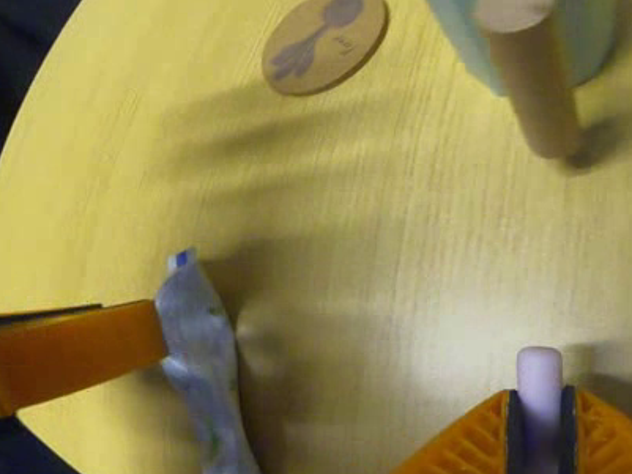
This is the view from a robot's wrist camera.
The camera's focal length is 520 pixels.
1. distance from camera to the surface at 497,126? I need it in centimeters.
20.7 cm.
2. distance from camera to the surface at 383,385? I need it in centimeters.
20.6 cm.
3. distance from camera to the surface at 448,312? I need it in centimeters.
19.8 cm.
